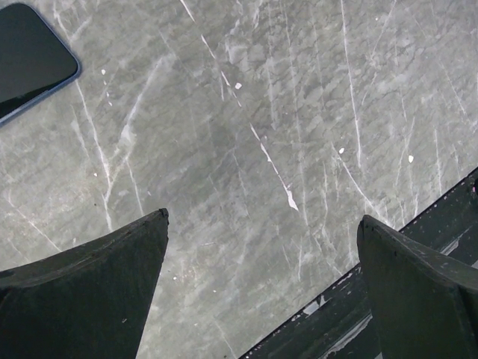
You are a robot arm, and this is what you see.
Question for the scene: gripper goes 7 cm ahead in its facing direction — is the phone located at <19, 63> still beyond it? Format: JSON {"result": true}
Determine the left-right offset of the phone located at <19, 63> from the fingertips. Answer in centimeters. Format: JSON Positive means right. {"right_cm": -21.1}
